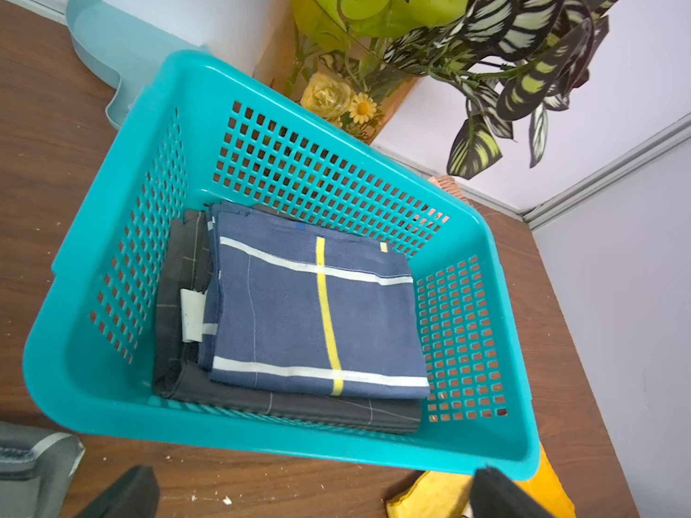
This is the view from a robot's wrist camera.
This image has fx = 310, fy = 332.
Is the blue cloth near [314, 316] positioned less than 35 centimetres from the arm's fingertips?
yes
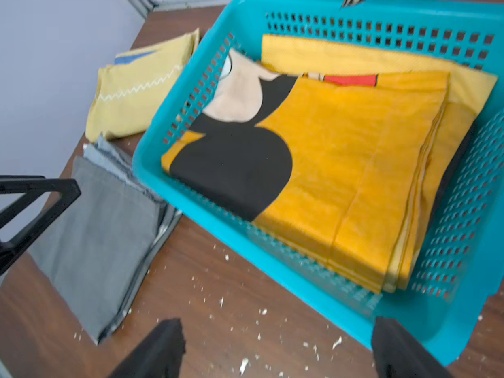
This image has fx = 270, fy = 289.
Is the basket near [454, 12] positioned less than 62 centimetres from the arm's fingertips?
yes
